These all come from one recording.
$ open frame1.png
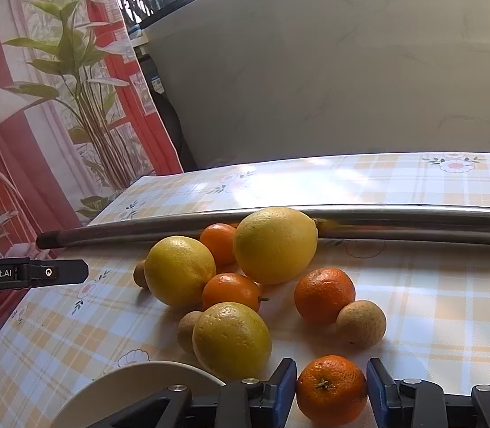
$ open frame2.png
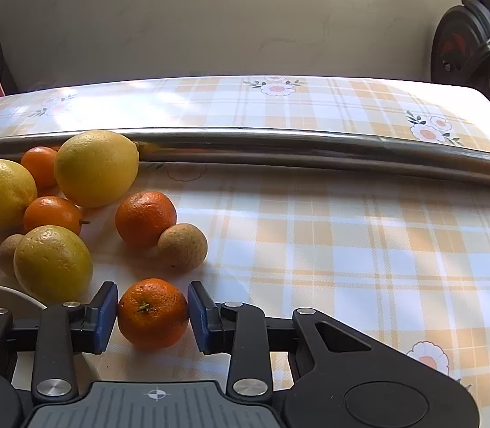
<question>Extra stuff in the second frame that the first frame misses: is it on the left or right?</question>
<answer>right</answer>
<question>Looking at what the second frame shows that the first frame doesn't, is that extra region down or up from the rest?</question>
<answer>down</answer>
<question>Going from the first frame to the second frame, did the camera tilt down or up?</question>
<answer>down</answer>
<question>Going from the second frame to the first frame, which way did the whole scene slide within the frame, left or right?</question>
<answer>right</answer>
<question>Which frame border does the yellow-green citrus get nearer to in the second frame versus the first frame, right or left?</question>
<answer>left</answer>
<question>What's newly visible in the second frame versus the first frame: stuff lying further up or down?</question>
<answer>down</answer>
